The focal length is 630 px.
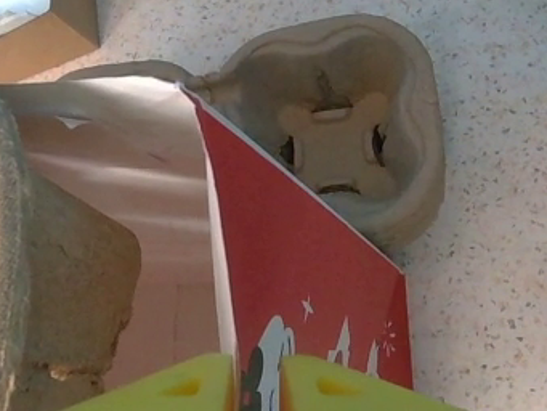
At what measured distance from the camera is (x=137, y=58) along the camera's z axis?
1.432 ft

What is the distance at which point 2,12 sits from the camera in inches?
15.75

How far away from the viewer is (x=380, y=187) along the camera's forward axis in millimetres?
304

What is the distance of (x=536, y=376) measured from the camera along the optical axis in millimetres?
315

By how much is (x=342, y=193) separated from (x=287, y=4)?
161mm

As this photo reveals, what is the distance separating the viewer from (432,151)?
0.263 metres

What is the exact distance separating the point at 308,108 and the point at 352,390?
25.8cm

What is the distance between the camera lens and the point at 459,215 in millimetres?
343

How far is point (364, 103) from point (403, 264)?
9.0 centimetres

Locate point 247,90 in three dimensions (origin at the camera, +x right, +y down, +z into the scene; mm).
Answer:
(-13, -57, 308)

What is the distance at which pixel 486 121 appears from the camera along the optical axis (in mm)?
350

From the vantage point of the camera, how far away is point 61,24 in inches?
16.23

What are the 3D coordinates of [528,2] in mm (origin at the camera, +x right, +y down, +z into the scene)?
(147, -117, 357)

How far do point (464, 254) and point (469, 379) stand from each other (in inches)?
2.46

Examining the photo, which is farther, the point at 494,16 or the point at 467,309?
the point at 494,16

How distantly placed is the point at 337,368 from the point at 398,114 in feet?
0.677

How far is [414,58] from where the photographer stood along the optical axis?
27.6cm

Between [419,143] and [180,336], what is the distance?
16.1 centimetres

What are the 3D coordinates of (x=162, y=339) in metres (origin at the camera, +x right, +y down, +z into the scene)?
(-0.059, 0.071, 0.338)
